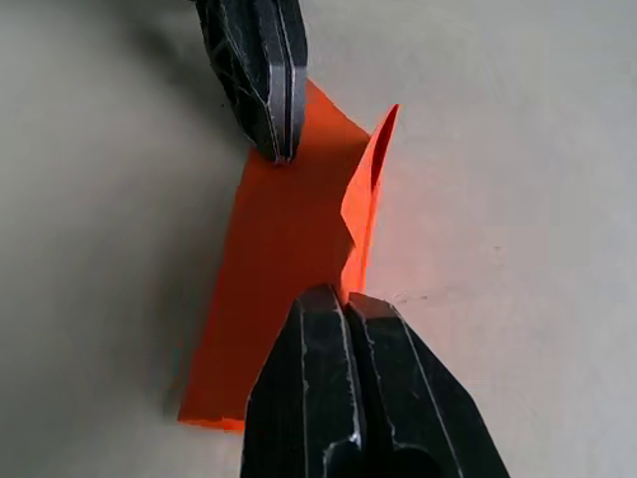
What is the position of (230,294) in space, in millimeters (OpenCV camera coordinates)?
(-24, 15, 133)

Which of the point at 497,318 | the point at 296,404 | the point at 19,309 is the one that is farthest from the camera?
the point at 497,318

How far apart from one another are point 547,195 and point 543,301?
0.048 m

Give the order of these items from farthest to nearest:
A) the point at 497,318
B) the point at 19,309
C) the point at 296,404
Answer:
the point at 497,318
the point at 19,309
the point at 296,404

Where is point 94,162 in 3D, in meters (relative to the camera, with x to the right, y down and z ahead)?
(-0.068, -0.023, 0.149)

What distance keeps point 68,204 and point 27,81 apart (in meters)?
0.050

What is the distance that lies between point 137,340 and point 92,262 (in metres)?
0.026

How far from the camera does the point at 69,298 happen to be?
4.94 inches

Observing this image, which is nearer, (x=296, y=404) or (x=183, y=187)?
(x=296, y=404)

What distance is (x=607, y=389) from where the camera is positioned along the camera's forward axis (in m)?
0.149

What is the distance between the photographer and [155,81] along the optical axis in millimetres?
172

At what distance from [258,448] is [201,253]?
9.0cm

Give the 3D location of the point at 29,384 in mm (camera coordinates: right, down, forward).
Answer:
(-67, 34, 113)

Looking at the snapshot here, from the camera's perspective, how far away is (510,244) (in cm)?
17.0

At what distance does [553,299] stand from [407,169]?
0.211 ft

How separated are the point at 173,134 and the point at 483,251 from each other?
109 millimetres

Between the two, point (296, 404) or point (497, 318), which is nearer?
point (296, 404)

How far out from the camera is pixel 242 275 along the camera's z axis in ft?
0.446

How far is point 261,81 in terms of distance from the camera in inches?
5.88

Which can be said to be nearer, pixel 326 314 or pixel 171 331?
pixel 326 314

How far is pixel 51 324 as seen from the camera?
121 millimetres

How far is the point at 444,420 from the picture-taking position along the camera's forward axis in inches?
2.46

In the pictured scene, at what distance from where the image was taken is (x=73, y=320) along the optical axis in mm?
123
